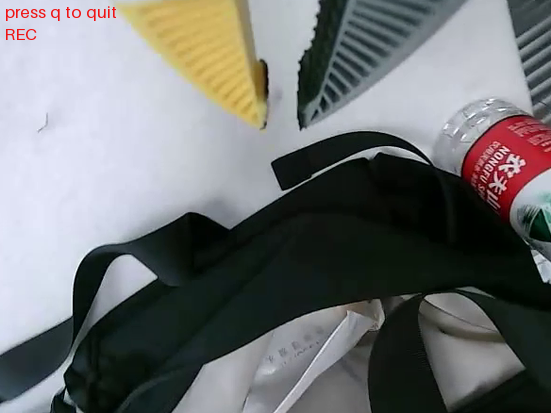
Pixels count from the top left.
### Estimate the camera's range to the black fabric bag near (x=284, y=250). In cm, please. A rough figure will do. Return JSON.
{"value_cm": 24}

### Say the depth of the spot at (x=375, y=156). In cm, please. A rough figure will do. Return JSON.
{"value_cm": 30}

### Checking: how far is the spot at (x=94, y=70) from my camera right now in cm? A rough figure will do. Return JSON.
{"value_cm": 23}

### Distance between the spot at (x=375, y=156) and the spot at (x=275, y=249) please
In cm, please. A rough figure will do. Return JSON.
{"value_cm": 10}

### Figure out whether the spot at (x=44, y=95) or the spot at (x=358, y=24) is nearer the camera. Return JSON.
{"value": "spot at (x=358, y=24)"}

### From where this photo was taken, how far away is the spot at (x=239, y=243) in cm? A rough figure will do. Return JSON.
{"value_cm": 29}

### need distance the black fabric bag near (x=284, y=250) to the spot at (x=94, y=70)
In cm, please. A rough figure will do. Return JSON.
{"value_cm": 14}

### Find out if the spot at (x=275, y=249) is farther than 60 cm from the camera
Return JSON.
{"value": false}

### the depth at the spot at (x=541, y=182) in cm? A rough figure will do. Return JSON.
{"value_cm": 25}

